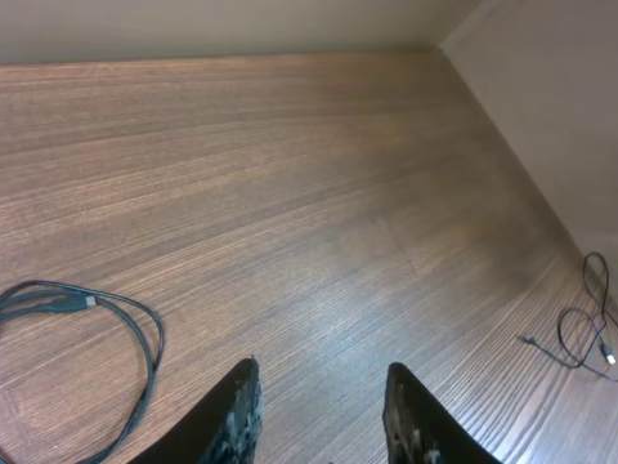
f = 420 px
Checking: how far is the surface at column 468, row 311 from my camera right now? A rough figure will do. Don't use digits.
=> fifty-eight centimetres
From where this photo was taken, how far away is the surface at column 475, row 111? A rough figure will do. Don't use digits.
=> eighty-seven centimetres
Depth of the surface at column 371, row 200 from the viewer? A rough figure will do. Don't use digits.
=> fifty-eight centimetres
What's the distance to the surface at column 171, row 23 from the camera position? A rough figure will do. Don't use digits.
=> forty-eight centimetres
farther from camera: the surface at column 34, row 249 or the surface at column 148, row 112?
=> the surface at column 148, row 112
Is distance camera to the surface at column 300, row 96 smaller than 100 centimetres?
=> yes
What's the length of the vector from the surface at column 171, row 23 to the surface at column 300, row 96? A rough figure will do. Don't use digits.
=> nineteen centimetres
